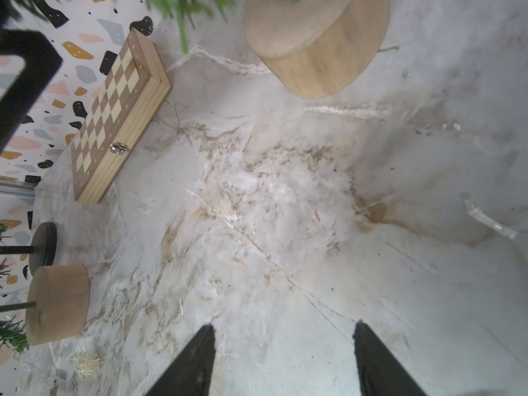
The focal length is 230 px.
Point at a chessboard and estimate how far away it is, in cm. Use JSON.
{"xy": [127, 102], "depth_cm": 31.5}
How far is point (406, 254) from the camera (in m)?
0.139
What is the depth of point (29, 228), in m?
0.673
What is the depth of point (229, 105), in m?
0.246
